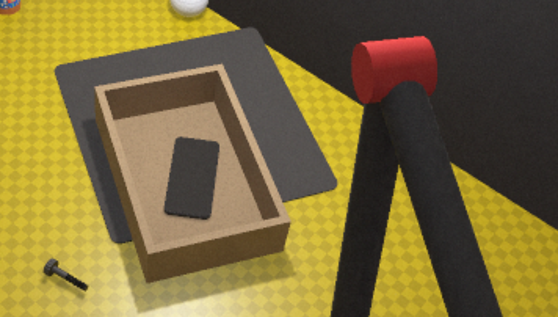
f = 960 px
Q1. What depth does the camera see point (112,303) at?
A1. 127 centimetres

Q2. Find the distance between point (192,132) and the phone at (192,178).
A2. 9 centimetres

Q3. Please tell me the depth of the phone at (192,178) as seen from the camera.
A3. 140 centimetres

Q4. What is the direct line distance between point (202,102) and point (112,303)?
A4. 38 centimetres

Q5. How much distance separates the camera from point (179,116)?
A5. 148 centimetres

Q6. From this vantage point, how far off is point (192,132)?
A6. 146 centimetres

Q7. i need the depth for point (287,123)
A7. 151 centimetres

Q8. What's the camera depth reading for point (383,170)?
A8. 89 centimetres

